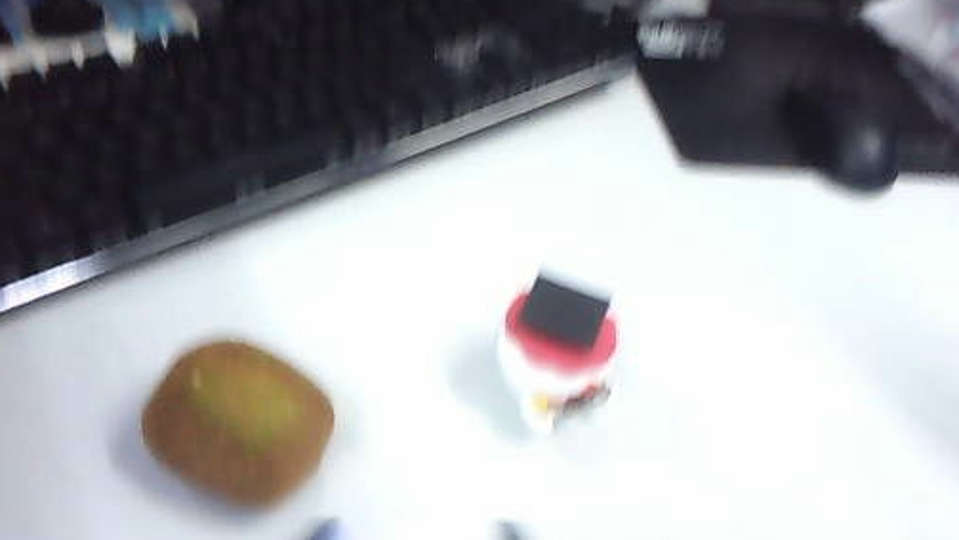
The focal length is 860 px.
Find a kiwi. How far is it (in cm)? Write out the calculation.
Location: (235, 420)
Endpoints: (165, 377), (314, 472)
Apparent span = √((314 - 165)² + (472 - 377)²) = 177 px
True span ≈ 6.7 cm
Depth = focal length × true span / apparent span = 860 × 6.7 / 177 = 32.6 cm
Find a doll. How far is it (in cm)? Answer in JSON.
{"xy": [561, 346], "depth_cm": 36.8}
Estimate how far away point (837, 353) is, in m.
0.468
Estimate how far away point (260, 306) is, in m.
0.423
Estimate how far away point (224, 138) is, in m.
0.457
